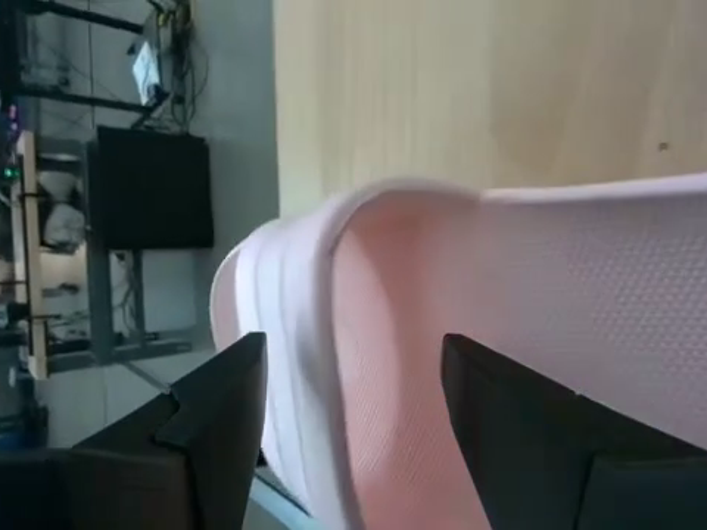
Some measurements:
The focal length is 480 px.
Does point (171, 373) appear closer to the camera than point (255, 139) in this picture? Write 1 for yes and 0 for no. 0
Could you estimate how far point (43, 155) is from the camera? 2.31 m
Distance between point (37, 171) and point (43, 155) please 0.09 m
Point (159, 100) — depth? 2.68 m
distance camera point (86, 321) 2.45 m
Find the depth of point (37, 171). 2.31 m
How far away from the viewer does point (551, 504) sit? 0.07 m
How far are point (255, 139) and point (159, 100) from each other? 0.96 m
